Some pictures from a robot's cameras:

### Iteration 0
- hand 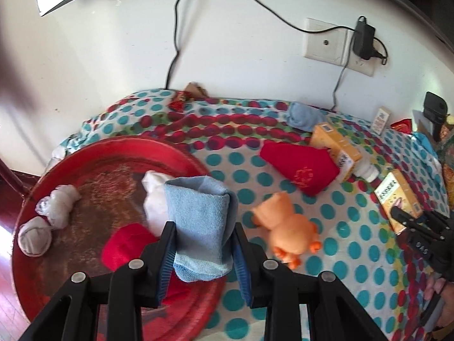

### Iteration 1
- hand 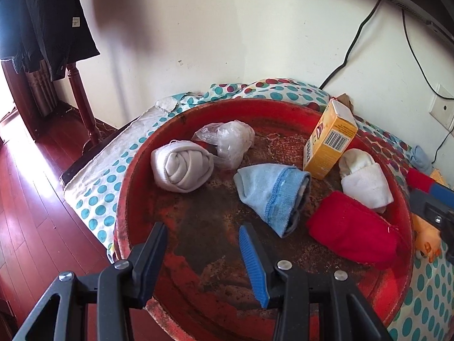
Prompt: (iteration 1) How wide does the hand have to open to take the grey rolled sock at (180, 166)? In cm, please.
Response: roughly 6 centimetres

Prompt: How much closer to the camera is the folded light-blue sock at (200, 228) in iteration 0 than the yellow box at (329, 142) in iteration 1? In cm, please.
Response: 8 centimetres

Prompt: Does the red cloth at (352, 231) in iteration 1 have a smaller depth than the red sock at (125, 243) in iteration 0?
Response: yep

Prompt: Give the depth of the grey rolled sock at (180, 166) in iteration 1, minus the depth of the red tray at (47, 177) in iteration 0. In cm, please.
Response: -8 centimetres

